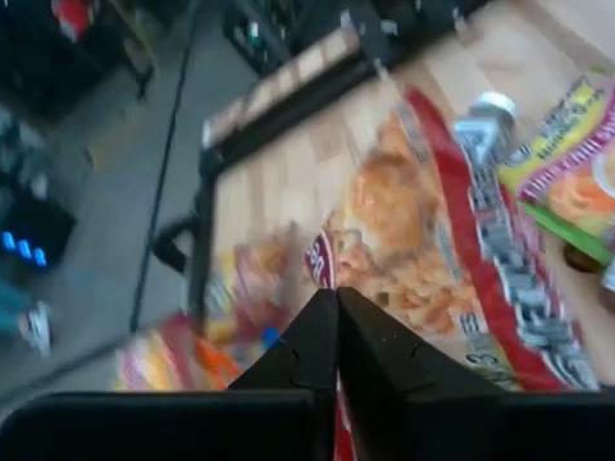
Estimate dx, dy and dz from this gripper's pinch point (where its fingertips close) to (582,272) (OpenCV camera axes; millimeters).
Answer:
(187, 10, 186)

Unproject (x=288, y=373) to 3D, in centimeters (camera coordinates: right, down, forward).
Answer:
(-0.3, 2.2, 6.3)

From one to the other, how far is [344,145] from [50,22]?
455.2 cm

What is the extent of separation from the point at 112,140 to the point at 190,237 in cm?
395.0

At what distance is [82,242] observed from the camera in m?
3.17

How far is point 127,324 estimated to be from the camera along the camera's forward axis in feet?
7.28

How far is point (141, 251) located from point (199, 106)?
1230 millimetres

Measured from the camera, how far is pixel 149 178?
3047 millimetres

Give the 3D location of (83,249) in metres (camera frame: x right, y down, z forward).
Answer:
(-1.689, 0.140, 3.095)

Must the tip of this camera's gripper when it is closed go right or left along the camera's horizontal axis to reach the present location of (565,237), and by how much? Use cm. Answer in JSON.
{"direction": "right", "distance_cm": 17.3}

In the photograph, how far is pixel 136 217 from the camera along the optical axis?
2.84m

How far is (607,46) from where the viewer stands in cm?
38.3

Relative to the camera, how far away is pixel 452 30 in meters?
0.53

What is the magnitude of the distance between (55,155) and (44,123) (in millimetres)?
367

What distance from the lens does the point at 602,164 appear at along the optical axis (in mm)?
290

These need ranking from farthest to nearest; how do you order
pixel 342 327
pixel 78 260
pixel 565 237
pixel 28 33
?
pixel 28 33
pixel 78 260
pixel 565 237
pixel 342 327

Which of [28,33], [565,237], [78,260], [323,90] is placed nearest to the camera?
[565,237]

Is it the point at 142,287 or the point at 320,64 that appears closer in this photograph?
the point at 320,64

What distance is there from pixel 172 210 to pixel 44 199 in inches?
57.43

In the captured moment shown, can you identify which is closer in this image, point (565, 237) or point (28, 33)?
point (565, 237)

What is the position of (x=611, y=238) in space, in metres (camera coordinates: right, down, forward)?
(0.198, 0.005, 0.270)

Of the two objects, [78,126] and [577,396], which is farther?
[78,126]

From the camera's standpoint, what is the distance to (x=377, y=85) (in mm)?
559

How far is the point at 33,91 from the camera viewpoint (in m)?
4.17

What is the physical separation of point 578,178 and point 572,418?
1.037 ft

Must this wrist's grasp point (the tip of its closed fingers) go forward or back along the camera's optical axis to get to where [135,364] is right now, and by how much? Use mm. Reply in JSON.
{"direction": "forward", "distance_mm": 221}

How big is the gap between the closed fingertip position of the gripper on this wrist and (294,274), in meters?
0.34
